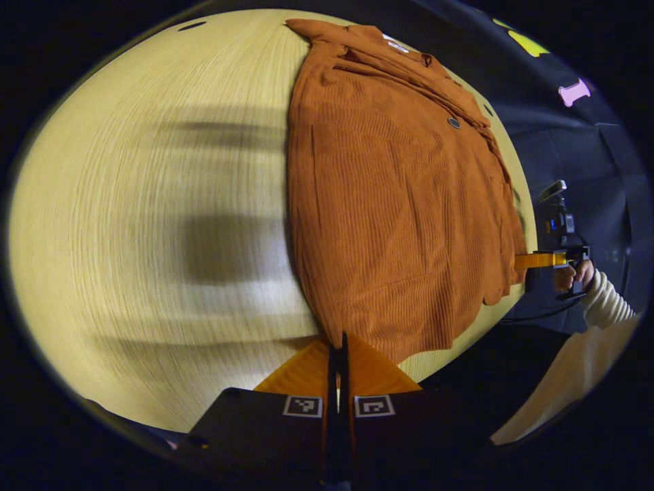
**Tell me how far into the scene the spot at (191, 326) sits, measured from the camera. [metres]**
Estimated at 0.108 m.

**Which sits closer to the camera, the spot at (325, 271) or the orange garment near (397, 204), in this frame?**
Should be the spot at (325, 271).

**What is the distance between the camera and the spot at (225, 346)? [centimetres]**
11.5 cm.

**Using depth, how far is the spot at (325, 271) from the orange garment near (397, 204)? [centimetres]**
Straight line: 8.9 cm.

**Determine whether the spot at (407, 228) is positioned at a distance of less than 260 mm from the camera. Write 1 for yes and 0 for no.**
1

